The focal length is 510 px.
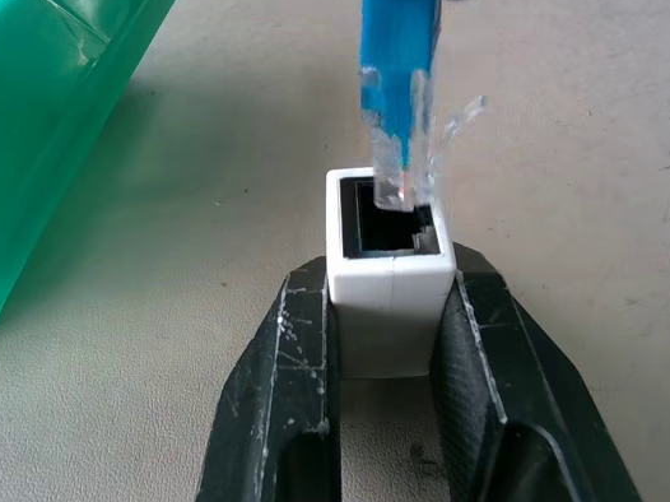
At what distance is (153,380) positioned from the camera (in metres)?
0.095

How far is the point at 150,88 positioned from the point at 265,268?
3.11 inches

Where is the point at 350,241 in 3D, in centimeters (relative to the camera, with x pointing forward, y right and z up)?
(7.2, 0.2, 0.1)

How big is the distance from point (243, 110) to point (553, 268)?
91 millimetres

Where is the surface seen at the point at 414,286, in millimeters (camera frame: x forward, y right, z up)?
(70, 11, -5)

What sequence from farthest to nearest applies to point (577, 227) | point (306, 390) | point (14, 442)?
point (577, 227) → point (14, 442) → point (306, 390)

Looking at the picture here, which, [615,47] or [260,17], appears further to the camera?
[260,17]

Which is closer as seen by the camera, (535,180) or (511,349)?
(511,349)

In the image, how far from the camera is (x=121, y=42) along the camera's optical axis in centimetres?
11.8

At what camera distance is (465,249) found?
0.283 ft

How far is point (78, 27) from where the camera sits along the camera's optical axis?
0.110 m

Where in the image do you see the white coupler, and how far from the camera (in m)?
(392, 274), 0.068 m

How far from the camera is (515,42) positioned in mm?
155

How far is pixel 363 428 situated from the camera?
0.280 feet

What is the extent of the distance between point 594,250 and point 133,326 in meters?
0.098

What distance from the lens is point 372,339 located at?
0.265 ft

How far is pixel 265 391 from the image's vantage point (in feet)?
0.203

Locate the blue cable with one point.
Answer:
[398,74]

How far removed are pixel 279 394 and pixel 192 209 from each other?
71 millimetres
